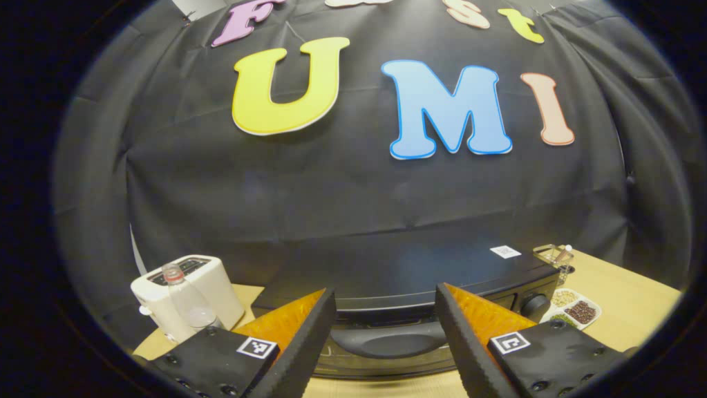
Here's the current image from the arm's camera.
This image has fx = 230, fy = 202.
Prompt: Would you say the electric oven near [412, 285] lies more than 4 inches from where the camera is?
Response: Yes

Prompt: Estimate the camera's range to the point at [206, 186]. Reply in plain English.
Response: Around 20.6 inches.

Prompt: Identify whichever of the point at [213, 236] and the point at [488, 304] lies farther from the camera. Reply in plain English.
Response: That would be the point at [213, 236].

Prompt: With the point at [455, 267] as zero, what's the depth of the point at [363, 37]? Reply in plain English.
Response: Estimated 10.3 inches.

